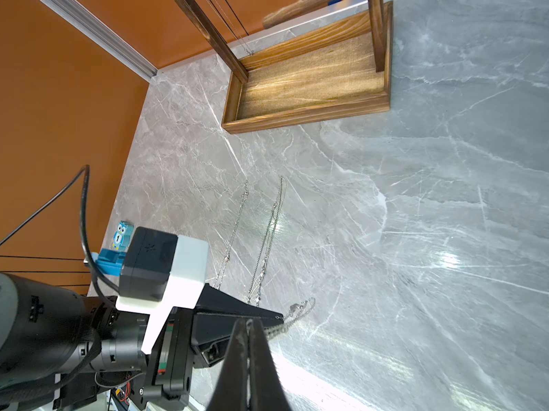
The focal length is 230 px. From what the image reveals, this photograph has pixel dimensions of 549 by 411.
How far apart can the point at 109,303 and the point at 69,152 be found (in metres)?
0.644

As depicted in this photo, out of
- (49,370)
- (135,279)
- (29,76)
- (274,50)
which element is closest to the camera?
(135,279)

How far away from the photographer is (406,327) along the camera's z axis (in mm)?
300

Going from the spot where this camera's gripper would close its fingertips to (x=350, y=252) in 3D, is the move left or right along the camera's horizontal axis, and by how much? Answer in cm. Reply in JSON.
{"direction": "right", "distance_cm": 11.7}

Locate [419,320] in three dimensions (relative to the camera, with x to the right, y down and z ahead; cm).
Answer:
(16.8, 12.6, 29.7)

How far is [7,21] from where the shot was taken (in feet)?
1.526

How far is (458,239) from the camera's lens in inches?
11.74

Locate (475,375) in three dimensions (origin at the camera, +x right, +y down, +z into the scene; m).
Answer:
(0.205, 0.164, 0.268)

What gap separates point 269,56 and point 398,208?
1.220ft

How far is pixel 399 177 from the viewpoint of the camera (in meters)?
0.339

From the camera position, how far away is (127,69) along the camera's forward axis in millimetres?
710

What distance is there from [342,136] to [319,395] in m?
0.352

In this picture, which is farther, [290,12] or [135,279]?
[290,12]

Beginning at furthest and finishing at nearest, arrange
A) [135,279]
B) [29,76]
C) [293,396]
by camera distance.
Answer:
[29,76] → [293,396] → [135,279]

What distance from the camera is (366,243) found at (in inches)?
13.37

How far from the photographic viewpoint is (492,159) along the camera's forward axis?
0.301 meters

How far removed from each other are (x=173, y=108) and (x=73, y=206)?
40.0 centimetres

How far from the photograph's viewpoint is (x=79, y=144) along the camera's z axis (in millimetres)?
614

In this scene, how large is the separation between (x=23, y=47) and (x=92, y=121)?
20.3 cm

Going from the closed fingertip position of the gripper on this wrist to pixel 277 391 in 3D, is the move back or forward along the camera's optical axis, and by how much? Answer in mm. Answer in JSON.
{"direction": "back", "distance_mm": 33}

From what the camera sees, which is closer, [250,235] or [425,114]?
[425,114]

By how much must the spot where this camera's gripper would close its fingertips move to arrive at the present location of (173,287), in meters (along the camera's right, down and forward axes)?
(-0.050, -0.003, 0.037)

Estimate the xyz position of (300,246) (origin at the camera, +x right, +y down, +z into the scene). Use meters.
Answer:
(0.038, 0.060, 0.380)

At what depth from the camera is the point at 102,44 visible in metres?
0.634

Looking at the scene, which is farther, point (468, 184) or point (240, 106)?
point (240, 106)

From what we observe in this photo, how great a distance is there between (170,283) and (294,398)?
12.11 inches

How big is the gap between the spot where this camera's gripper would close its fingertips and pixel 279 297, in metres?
0.296
